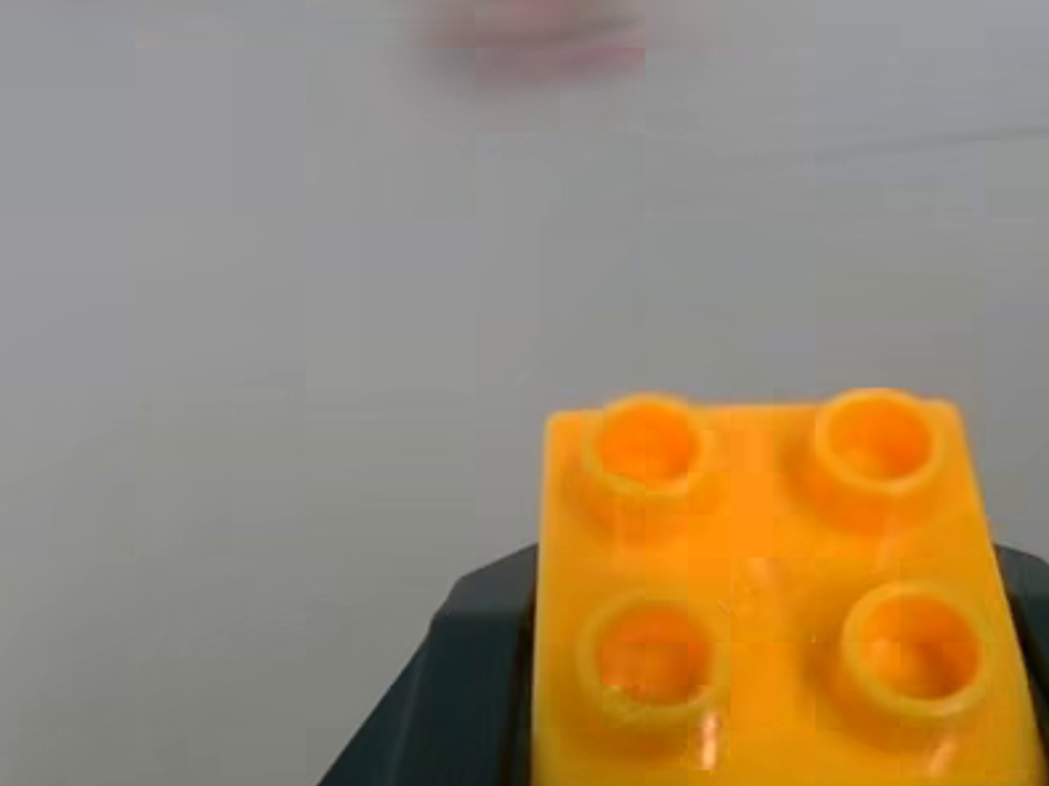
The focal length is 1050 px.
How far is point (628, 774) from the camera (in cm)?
6.5
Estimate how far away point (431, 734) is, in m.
0.07
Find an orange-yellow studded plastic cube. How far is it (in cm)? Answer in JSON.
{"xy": [790, 747], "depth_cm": 6.6}
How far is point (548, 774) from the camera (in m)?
0.07
